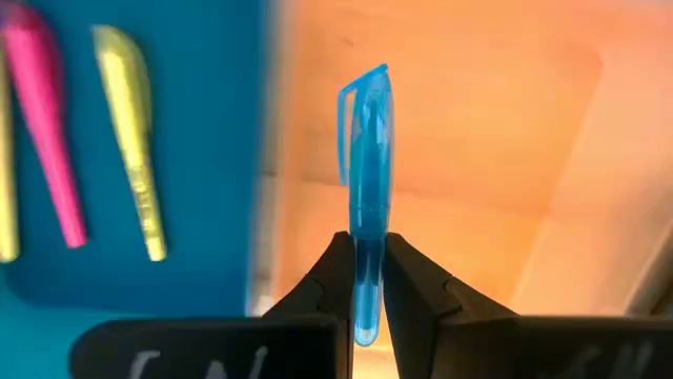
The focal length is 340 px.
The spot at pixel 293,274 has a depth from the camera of 239 mm.
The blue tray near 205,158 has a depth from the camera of 205 mm.
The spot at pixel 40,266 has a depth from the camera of 228 mm.
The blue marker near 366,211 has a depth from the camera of 98 mm.
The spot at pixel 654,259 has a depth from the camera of 247 mm.
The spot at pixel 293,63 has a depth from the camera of 187 mm.
